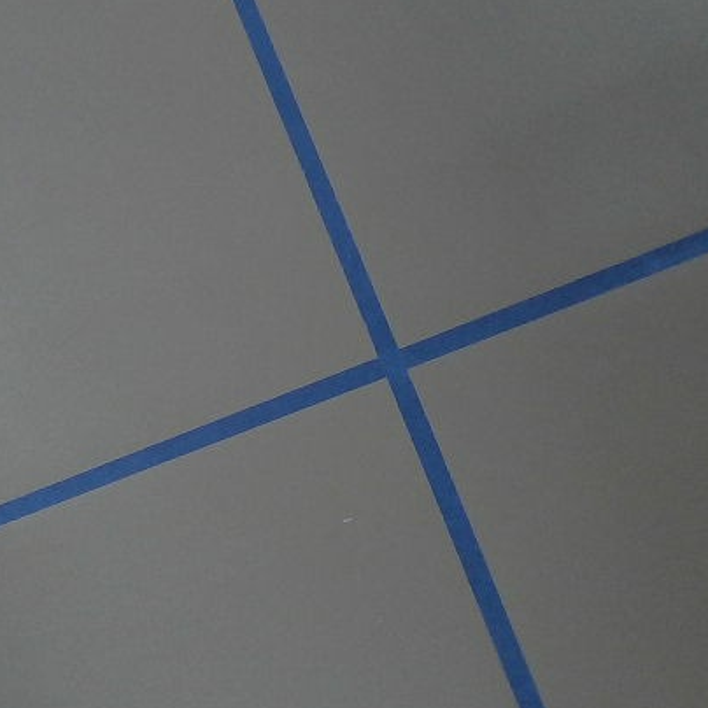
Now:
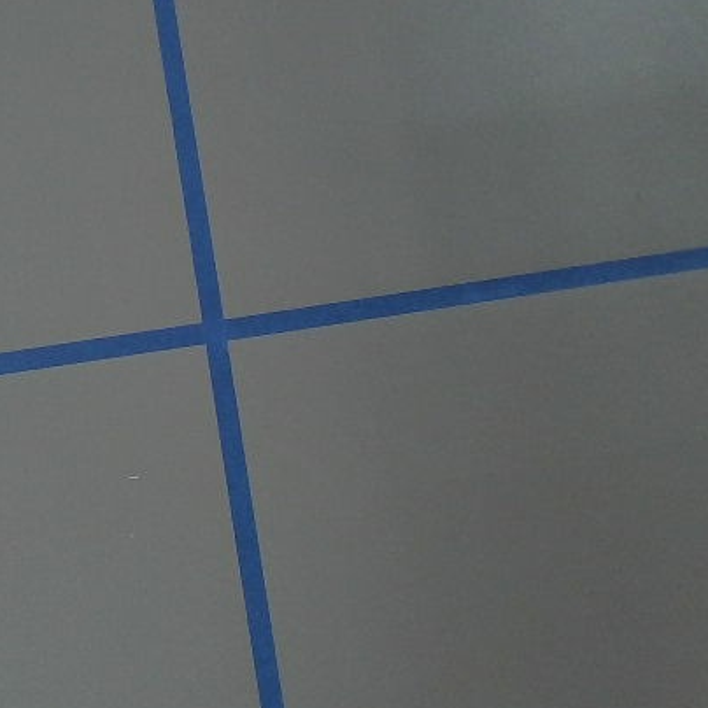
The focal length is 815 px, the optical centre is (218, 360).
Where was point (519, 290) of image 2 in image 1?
[705, 247]
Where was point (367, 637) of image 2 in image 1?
[624, 639]
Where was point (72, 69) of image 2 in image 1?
[202, 151]
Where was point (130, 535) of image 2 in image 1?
[356, 576]
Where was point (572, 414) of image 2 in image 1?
out of view
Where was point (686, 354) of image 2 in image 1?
out of view
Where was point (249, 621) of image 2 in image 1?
[495, 642]
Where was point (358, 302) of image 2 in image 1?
[532, 301]
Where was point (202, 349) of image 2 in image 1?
[384, 383]
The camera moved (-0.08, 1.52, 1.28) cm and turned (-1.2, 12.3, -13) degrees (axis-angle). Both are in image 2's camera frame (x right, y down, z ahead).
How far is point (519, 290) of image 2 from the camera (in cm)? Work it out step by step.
Same point in image 1: (705, 247)
Lens distortion: small
Corrected for the turn = (705, 247) rotated by (1.2, -12.3, 13) degrees = (506, 325)
Disparity in y = 325 − 290 = 35 px
Pixels from centre = 325 − 360 = -35 px
Depth = (focal length × move down − pixels from centre × move ahead) ÷ disparity = (815 × 1.52 − (-35) × 1.28) ÷ 35 = (1238.8 − (-44.8)) ÷ 35 = 1283.6 ÷ 35 = 36.7 cm
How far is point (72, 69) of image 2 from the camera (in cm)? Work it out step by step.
Same point in image 1: (202, 151)
Lens distortion: small
Corrected for the turn = (202, 151) rotated by (1.2, -12.3, 13) degrees = (76, 110)
Disparity in y = 110 − 69 = 41 px
Pixels from centre = 110 − 360 = -250 px
Depth = (focal length × move down − pixels from centre × move ahead) ÷ disparity = (815 × 1.52 − (-250) × 1.28) ÷ 41 = (1238.8 − (-320)) ÷ 41 = 1558.8 ÷ 41 = 38.0 cm
